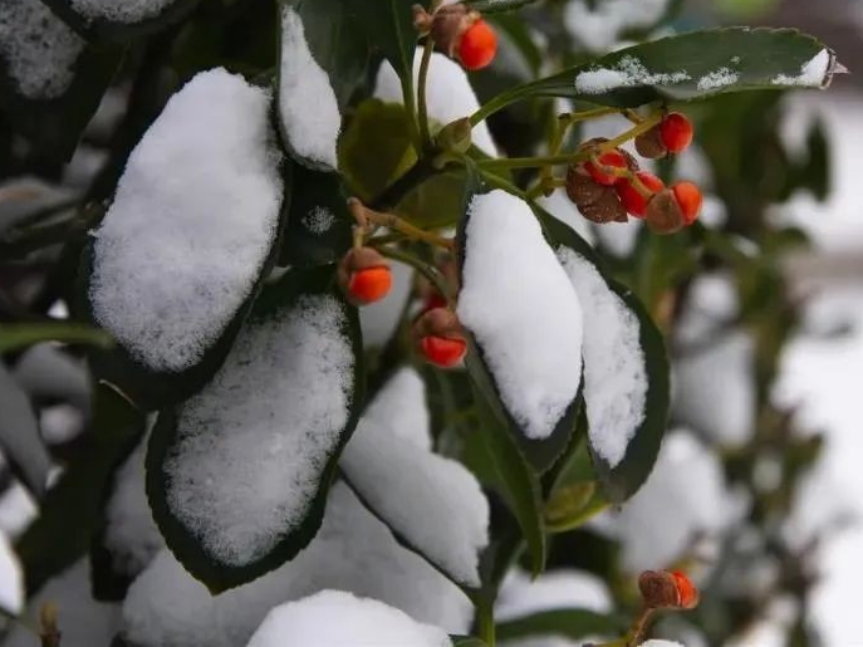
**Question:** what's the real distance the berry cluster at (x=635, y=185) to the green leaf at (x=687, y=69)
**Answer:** They're about 2.4 centimetres apart.

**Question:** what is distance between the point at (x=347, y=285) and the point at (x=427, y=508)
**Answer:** That's roughly 4.9 centimetres.

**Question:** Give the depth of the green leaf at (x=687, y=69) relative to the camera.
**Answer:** 40.2 centimetres.

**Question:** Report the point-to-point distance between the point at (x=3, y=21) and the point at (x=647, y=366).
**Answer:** They're about 14.2 centimetres apart.

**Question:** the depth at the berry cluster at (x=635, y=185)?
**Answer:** 41.3 centimetres or so.

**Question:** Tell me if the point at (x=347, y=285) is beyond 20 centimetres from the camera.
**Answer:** Yep

